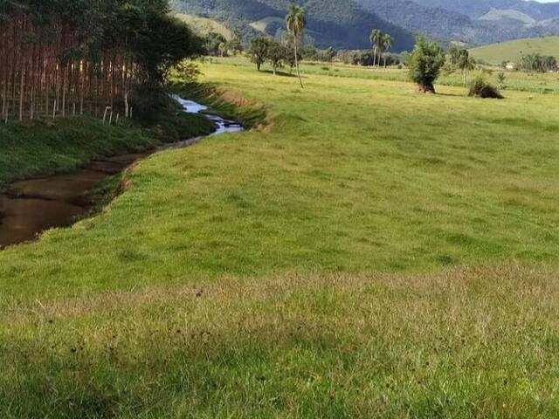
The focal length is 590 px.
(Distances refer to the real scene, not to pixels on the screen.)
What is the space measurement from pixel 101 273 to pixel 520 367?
15.5 meters

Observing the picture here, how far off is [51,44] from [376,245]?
145ft

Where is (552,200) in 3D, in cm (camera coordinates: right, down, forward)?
(1691, -57, 3672)

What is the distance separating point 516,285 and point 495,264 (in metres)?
4.37

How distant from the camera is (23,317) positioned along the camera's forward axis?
9250 mm

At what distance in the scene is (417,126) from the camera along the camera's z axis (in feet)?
219

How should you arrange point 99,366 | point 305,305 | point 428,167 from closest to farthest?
1. point 99,366
2. point 305,305
3. point 428,167

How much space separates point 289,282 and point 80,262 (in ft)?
34.5

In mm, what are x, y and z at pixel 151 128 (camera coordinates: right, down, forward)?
(-14779, -9331, 68438)

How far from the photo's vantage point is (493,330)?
8125 millimetres

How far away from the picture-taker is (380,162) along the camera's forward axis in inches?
1829

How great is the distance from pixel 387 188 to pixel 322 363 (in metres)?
30.7

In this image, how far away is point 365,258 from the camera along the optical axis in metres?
22.8

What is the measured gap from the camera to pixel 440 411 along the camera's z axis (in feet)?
17.4

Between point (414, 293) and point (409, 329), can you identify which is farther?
point (414, 293)

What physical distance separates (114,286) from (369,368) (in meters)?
13.0

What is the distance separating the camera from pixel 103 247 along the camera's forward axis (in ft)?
75.4

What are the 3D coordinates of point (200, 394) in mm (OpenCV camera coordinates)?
(-748, 1756, 5605)

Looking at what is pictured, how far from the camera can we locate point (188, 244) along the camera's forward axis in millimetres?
23141

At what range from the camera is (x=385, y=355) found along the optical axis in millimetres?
6871

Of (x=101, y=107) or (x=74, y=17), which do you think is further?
(x=101, y=107)

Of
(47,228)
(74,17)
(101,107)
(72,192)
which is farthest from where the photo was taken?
(101,107)
